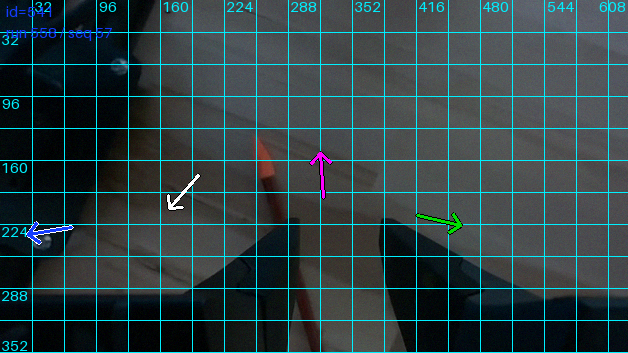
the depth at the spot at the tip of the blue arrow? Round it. 17cm.
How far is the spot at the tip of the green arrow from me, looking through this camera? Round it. 19cm.
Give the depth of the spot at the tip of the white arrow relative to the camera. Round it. 19cm.
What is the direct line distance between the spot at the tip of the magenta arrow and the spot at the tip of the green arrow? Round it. 9cm.
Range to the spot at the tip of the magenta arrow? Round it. 19cm.
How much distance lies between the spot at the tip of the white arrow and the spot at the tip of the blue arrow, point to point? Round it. 7cm.
